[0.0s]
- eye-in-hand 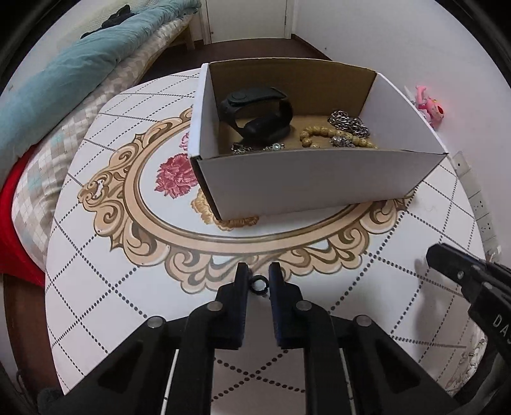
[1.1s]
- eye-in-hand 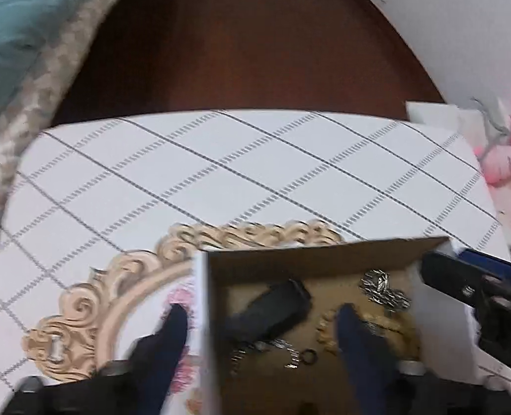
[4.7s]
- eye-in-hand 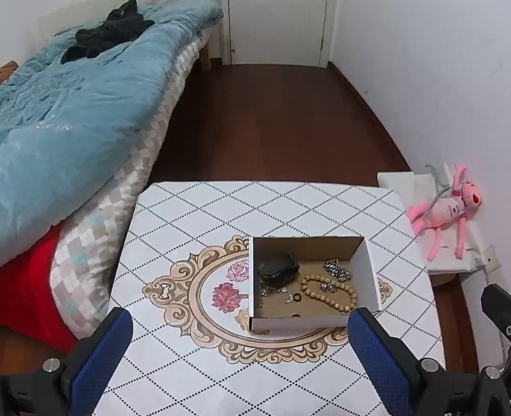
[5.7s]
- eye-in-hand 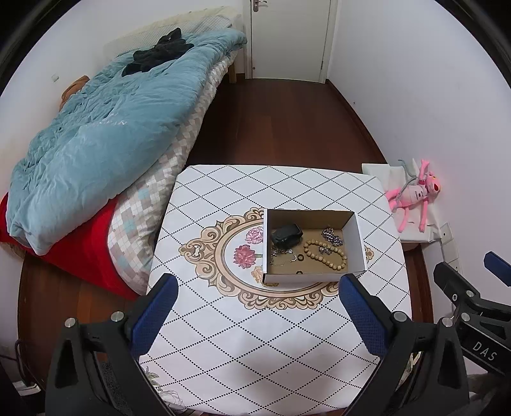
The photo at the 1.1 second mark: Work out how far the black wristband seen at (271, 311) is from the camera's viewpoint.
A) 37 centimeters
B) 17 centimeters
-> B)
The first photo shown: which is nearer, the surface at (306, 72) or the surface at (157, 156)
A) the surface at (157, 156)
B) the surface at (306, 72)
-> B)
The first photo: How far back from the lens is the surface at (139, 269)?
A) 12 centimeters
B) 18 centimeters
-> A)
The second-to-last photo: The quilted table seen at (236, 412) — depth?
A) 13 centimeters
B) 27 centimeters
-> B)
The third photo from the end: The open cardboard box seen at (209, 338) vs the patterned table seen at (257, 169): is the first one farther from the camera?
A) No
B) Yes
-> A)
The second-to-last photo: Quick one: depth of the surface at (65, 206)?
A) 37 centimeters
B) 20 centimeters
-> A)
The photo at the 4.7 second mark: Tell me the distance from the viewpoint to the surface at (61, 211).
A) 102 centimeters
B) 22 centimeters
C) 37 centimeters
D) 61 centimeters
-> C)
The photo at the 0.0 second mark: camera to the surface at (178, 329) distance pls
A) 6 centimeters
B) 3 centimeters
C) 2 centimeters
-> A)
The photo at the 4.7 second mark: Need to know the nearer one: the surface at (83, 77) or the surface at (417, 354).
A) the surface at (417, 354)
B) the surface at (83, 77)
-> A)
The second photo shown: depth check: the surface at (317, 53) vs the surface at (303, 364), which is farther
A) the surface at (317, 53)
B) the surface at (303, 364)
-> A)
